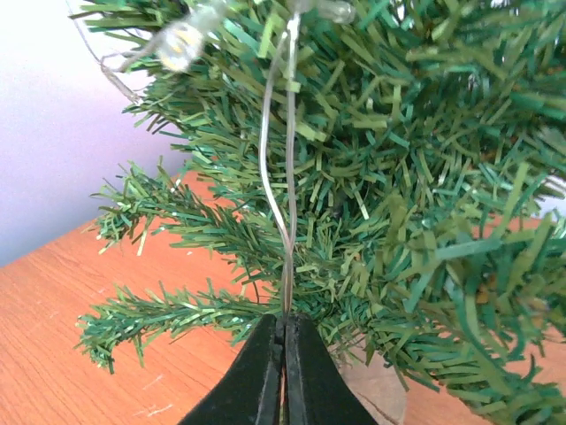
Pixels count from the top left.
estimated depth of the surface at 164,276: 43.9 cm
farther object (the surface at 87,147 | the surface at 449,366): The surface at 87,147
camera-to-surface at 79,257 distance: 49.2 cm
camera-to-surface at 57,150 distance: 57.0 cm
